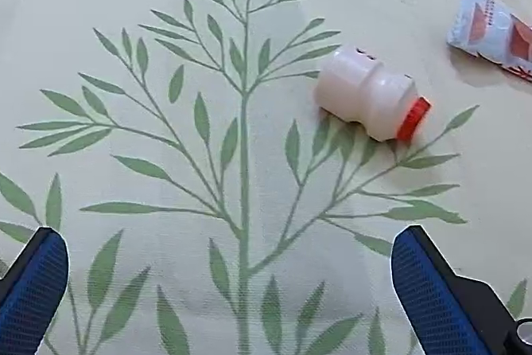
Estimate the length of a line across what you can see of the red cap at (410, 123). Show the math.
Actual size ≈ 1.7 cm
Edges: (399, 141), (425, 99)
Size in the image = √((425 - 399)² + (141 - 99)²) = 49 px
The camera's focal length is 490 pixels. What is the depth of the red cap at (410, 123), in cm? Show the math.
Depth = focal length · actual size / size in the image = 490 · 1.7 / 49 = 17.0 cm
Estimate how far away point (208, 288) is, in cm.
13.5
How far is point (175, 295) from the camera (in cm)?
13.3
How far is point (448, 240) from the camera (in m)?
0.14
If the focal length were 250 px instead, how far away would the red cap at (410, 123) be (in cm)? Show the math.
Depth = focal length · actual size / size in the image = 250 · 1.7 / 49 = 8.7 cm
